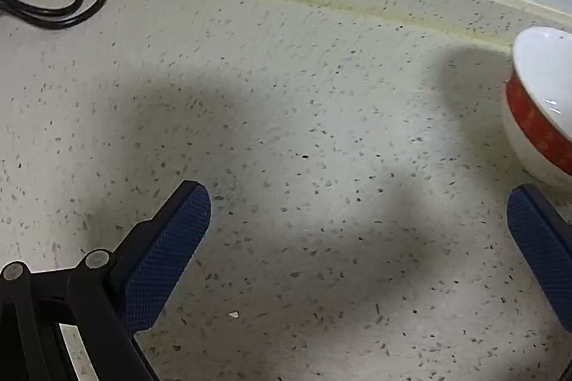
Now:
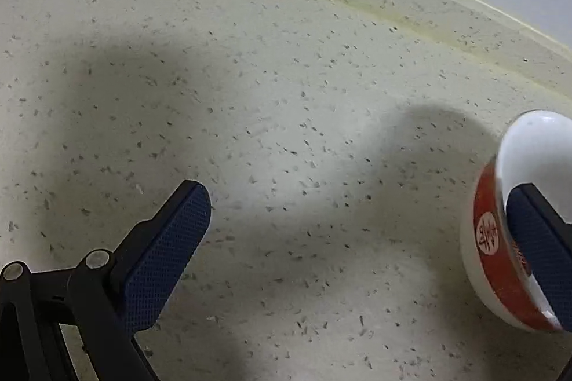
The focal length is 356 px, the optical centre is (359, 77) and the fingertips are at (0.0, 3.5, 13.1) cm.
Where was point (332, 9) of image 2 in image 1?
[337, 18]
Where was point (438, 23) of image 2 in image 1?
[442, 14]
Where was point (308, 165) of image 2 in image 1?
[320, 166]
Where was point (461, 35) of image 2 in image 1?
[468, 23]
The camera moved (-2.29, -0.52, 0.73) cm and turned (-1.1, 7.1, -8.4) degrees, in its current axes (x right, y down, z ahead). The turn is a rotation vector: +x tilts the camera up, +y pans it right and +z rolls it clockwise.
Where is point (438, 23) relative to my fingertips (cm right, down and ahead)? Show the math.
Same point in image 1: (442, 14)
Lens distortion: small
Without the rotation = (442, 14) rotated by (1.1, -7.1, 8.4) degrees = (405, 18)
Shift in x = 405 - 438 = -33 px
Pixels from centre = 405 - 359 = 46 px
Depth = (focal length * move right - pixels from centre * move ahead) / shift = (356 * (-2.29) - 46 * 0.73) / (-33) = (-815.24 - 33.58) / (-33) = -848.82 / (-33) = 25.7 cm
Right of the camera = (x - centre x) * depth / focal length = (438 - 359) * 25.7 / 356 = 5.7 cm
Down from the camera = (y - centre y) * depth / focal length = (23 - 77) * 25.7 / 356 = -3.9 cm
Offset = (right, down, depth) - fingertips = (5.7, -3.9, 25.7) - (0.0, 3.5, 13.1) = (5.7, -7.4, 12.6) cm
Between the fingers? no
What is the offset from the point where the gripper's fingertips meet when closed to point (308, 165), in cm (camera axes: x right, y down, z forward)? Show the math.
Same point in image 1: (320, 166)
Lens distortion: small
Without the rotation = (320, 166) rotated by (1.1, -7.1, 8.4) degrees = (262, 151)
Shift in x = 262 - 308 = -46 px
Pixels from centre = 262 - 359 = -97 px
Depth = (focal length * move right - pixels from centre * move ahead) / shift = (356 * (-2.29) - (-97) * 0.73) / (-46) = (-815.24 - (-70.81)) / (-46) = -744.43 / (-46) = 16.2 cm
Right of the camera = (x - centre x) * depth / focal length = (308 - 359) * 16.2 / 356 = -2.3 cm
Down from the camera = (y - centre y) * depth / focal length = (165 - 77) * 16.2 / 356 = 4.0 cm
Offset = (right, down, depth) - fingertips = (-2.3, 4.0, 16.2) - (0.0, 3.5, 13.1) = (-2.3, 0.5, 3.1) cm
Between the fingers? no
